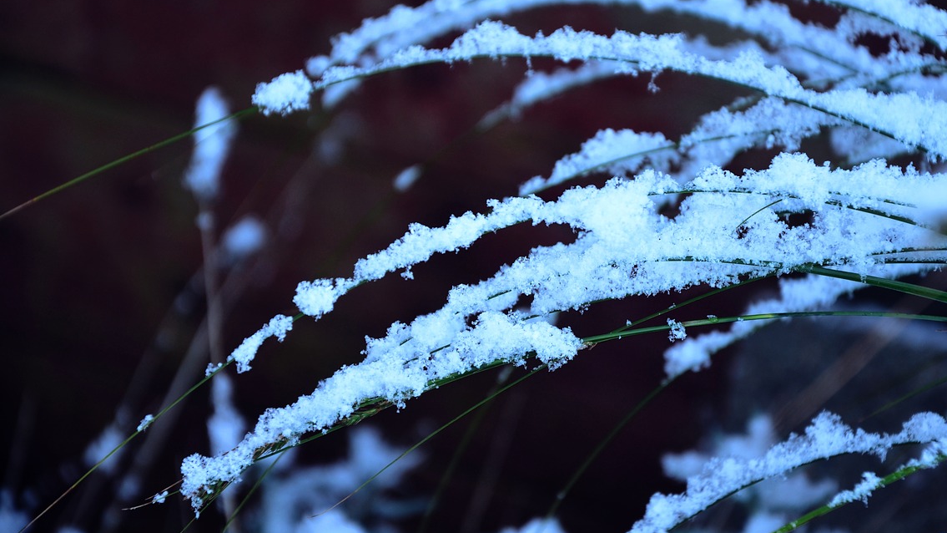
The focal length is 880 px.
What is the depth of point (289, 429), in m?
0.291
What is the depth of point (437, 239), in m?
0.303
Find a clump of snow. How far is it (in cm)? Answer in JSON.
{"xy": [258, 342], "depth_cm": 30.4}
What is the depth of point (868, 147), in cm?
36.4
